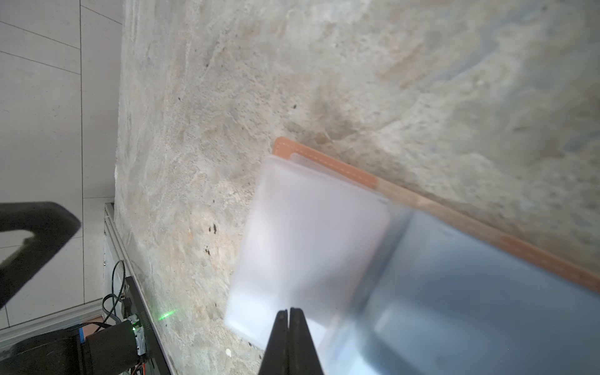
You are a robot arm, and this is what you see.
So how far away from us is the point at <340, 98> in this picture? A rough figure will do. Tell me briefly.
Roughly 105mm.

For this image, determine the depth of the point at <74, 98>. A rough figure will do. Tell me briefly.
Somewhere near 384mm.

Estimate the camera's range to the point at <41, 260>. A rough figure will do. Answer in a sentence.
It's roughly 118mm from the lens.

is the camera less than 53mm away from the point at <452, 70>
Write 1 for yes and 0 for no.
0

